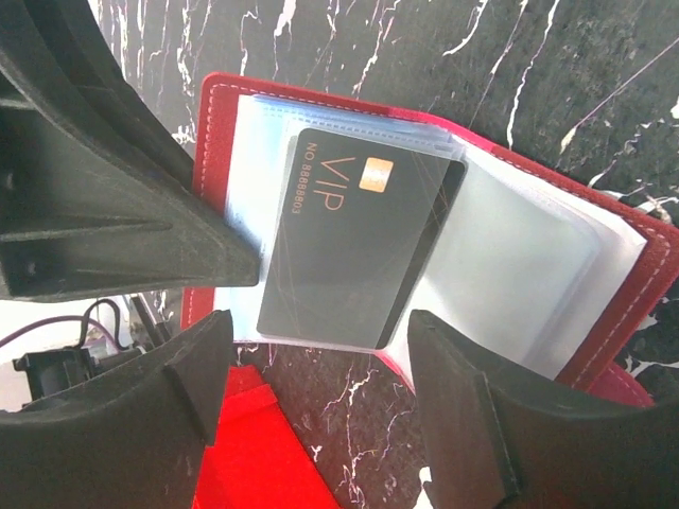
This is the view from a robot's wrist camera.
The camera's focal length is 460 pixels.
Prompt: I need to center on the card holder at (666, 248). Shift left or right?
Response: right

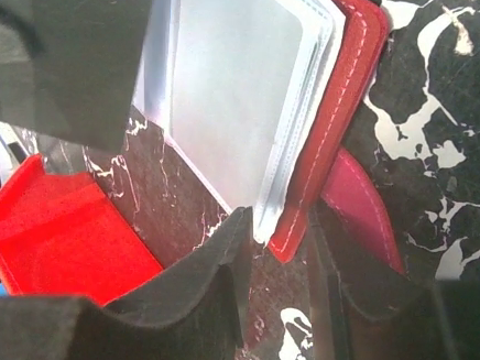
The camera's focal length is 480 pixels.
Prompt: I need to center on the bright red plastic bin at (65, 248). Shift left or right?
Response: left

